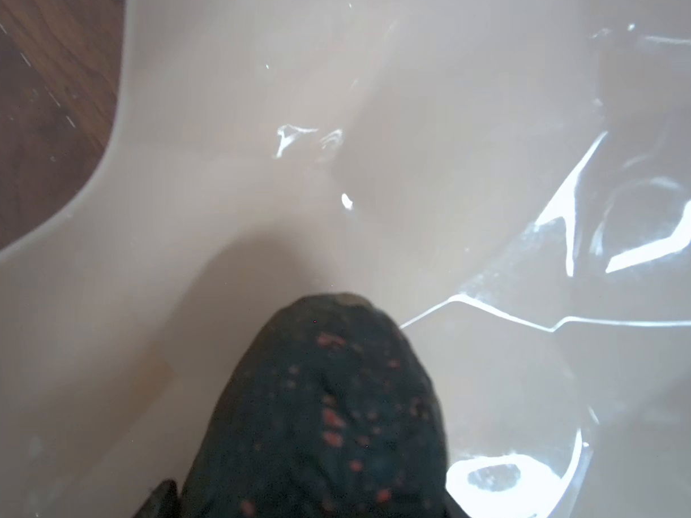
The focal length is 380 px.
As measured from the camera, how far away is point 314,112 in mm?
98

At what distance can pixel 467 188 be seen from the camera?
0.367ft

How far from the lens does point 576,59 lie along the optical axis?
0.104 m

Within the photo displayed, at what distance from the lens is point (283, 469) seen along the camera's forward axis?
64 millimetres

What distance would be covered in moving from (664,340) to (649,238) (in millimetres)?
28

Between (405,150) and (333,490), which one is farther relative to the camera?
(405,150)

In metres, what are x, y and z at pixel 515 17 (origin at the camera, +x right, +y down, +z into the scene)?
(0.040, -0.054, 0.099)

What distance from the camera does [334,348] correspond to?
0.076 m

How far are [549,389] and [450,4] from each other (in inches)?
4.12

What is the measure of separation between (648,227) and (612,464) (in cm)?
6.7

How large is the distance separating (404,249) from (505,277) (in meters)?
0.032

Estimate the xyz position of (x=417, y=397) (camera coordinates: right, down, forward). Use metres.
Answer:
(0.014, 0.026, 0.078)

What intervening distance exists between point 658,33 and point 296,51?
86mm

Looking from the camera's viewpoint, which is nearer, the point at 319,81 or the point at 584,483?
the point at 319,81

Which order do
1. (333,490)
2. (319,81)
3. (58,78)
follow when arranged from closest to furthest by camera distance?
(333,490) → (319,81) → (58,78)

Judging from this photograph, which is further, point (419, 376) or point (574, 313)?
point (574, 313)

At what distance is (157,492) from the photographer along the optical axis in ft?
0.259

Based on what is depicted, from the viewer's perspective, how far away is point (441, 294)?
0.391 feet

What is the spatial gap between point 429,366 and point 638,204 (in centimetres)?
7.1

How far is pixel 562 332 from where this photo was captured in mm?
123

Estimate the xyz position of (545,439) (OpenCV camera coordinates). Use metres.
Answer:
(0.060, 0.052, 0.123)

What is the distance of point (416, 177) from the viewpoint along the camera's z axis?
0.109 m

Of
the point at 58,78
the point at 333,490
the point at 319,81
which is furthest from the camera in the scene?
the point at 58,78
